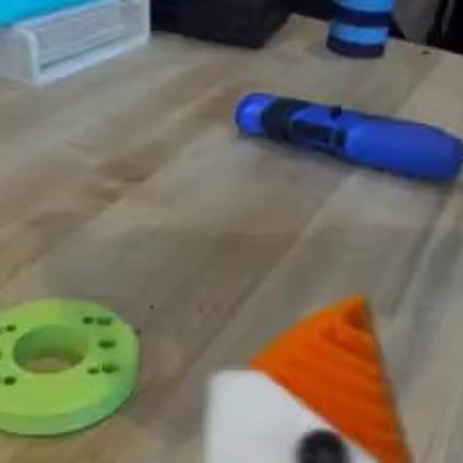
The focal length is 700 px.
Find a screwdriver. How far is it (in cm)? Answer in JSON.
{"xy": [408, 147], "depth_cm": 60.1}
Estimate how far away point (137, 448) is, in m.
0.353
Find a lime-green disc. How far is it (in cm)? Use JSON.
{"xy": [51, 355], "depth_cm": 39.3}
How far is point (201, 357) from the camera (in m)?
0.410
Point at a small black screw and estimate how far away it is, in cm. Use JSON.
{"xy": [321, 446], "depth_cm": 11.3}
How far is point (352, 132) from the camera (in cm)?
61.2
